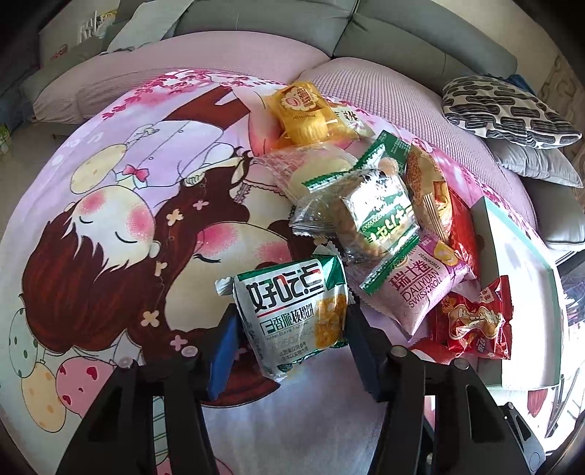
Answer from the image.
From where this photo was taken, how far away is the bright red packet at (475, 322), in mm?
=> 112
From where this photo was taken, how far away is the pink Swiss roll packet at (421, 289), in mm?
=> 118
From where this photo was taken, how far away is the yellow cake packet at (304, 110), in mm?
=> 171
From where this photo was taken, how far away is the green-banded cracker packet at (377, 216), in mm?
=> 119
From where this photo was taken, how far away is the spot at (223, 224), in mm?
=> 155
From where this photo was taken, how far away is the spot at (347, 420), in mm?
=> 109
